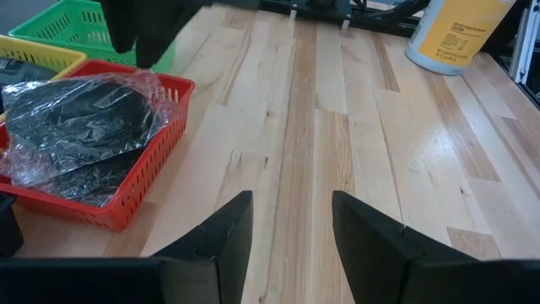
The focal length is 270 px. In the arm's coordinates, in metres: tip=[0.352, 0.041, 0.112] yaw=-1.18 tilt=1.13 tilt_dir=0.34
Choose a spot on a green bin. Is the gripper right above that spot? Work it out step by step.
Green bin: at (68, 26)
Where the gripper would land: (268, 301)
Gap right in the image ≈ -0.273 m
Gap up in the image ≈ 0.308 m
Image right, in the arm's axes = (cos(yaw), sin(yaw)) = (cos(-1.18), sin(-1.18)) = (0.381, -0.925)
Image up, in the arm's axes = (-sin(yaw), cos(yaw)) = (0.925, 0.381)
Move = gap right × image right + gap up × image up = -0.273 × (0.381, -0.925) + 0.308 × (0.925, 0.381) = (0.181, 0.370) m
Target = tip + move = (0.352, 0.041) + (0.181, 0.370) = (0.533, 0.411) m
Length of the move = √(0.181² + 0.370²) = 0.412 m
Lined up (within 0.02 m)? 0.412 ≥ 0.02, so no
